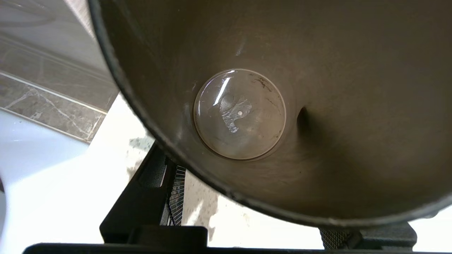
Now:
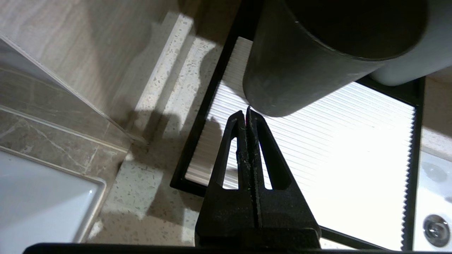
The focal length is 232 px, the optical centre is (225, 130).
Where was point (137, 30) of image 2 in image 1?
out of view
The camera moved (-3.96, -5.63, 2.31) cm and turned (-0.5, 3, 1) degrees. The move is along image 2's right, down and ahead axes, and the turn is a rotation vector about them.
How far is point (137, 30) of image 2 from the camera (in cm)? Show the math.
Same point in image 1: out of view, so can't triangulate
Depth ≈ 16.3 cm
